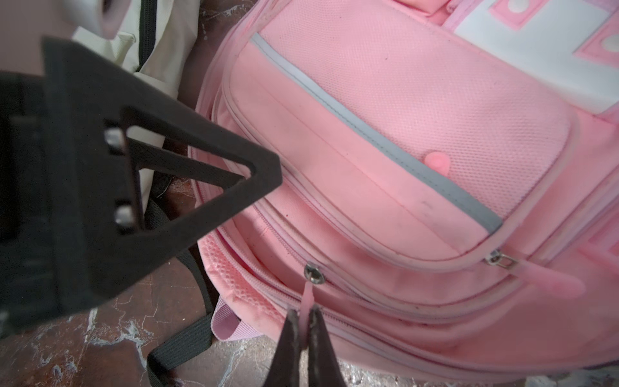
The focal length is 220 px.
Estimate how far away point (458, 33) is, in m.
0.149
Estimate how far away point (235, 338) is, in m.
0.194
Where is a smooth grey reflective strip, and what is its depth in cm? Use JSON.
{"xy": [443, 186], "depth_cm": 11.3}
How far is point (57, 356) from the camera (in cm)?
24.3
